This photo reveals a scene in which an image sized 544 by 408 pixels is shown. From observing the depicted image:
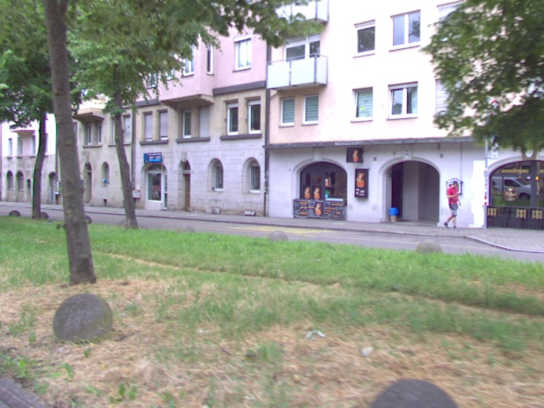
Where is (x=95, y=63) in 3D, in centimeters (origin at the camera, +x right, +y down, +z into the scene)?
(-598, -468, 1884)

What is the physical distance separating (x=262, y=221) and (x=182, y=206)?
1086 cm

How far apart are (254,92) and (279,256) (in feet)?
65.5

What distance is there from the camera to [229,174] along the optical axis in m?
29.2

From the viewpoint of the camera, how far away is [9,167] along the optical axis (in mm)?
57448

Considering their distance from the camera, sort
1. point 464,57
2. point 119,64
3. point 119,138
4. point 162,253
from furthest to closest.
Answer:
point 119,138, point 119,64, point 162,253, point 464,57

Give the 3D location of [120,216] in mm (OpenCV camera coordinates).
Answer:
(-7897, 611, 29285)

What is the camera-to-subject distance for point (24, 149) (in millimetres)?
53494

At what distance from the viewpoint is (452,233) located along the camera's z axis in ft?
55.8

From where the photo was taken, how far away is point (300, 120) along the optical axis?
25.1 metres

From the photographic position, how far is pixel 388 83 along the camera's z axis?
70.1 feet

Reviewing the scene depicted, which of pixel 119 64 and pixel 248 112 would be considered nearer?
pixel 119 64

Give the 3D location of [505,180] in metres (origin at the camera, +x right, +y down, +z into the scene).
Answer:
(10.01, -0.96, 22.15)

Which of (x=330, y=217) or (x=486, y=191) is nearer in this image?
(x=486, y=191)

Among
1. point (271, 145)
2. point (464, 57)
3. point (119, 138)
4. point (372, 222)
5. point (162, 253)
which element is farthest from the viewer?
point (119, 138)

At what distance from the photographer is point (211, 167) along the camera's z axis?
30.7 meters

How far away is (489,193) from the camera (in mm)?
18606

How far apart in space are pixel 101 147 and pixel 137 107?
23425 mm

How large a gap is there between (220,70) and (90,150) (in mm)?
16814

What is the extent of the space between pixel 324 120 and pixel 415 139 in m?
5.35

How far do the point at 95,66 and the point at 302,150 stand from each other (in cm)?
994

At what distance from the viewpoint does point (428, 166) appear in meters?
22.8

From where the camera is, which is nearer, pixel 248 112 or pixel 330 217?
pixel 330 217
